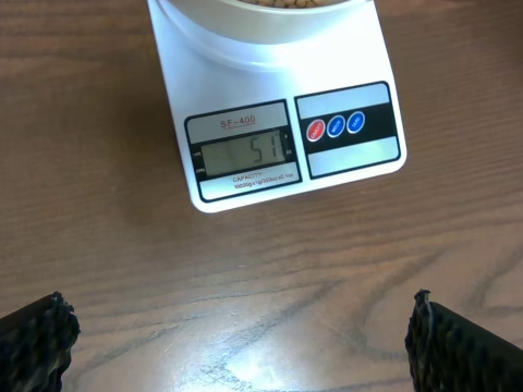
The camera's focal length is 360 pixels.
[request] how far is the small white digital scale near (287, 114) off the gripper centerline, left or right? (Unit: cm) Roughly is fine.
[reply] right 3
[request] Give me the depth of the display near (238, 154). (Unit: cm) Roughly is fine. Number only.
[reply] 23
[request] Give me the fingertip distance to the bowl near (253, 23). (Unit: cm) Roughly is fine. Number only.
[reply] 13
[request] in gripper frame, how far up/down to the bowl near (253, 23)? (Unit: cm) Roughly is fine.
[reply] up 7
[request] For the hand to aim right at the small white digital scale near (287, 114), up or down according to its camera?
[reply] up
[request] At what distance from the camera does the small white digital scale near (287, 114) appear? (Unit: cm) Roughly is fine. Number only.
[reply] 23
